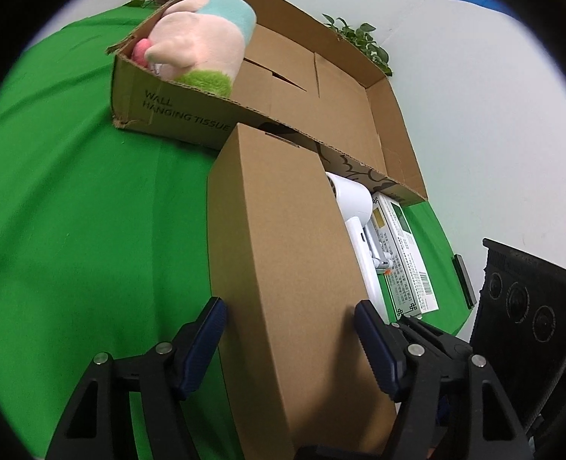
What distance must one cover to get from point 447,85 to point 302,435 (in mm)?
1143

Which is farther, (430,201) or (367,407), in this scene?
(430,201)

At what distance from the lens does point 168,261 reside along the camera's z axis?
14.8 centimetres

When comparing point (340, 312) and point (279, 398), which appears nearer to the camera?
point (279, 398)

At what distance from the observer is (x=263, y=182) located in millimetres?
142

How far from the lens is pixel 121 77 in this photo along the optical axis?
121mm

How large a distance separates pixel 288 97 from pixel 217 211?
23.8 cm

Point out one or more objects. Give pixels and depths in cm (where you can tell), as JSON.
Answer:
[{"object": "long closed brown cardboard box", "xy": [288, 251], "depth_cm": 12.4}, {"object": "big open carton", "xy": [349, 92], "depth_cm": 43.0}, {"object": "green cloth", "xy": [80, 205]}]

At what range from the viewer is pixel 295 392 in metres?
0.083

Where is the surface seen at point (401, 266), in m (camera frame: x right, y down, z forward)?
(0.157, 0.048, 0.282)

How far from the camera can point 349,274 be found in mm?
137

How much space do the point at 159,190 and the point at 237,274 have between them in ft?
0.332

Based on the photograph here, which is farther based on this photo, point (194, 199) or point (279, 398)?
point (194, 199)

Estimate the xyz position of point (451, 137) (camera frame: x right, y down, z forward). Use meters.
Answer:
(0.630, -0.358, 0.666)

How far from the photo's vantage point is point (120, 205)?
14.2cm

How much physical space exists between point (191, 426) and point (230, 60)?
0.283 meters

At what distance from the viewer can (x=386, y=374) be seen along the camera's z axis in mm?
66

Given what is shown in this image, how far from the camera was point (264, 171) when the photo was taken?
0.486 feet
